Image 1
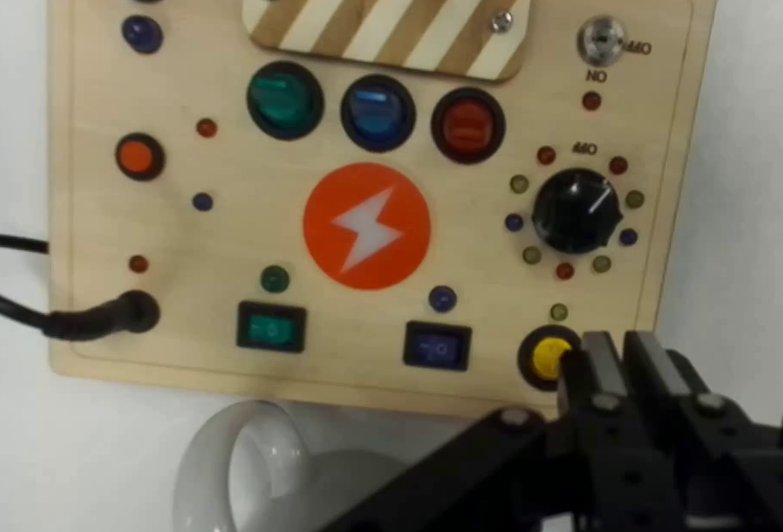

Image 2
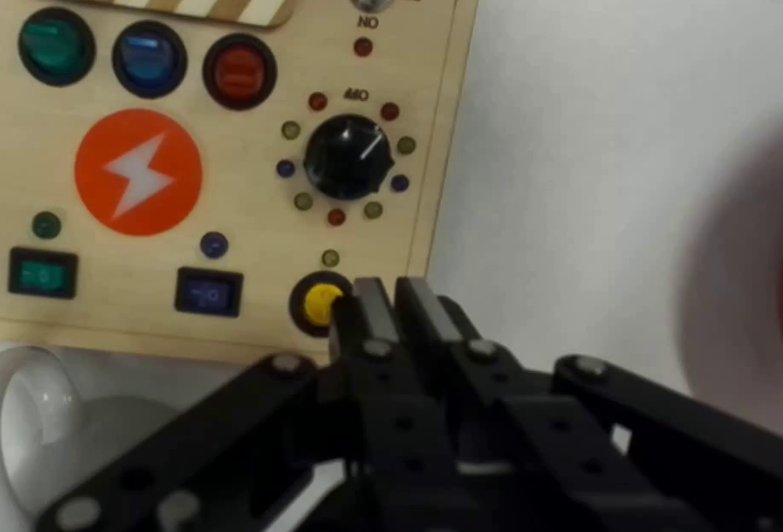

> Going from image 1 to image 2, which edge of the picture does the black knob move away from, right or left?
right
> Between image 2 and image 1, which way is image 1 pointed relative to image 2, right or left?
left
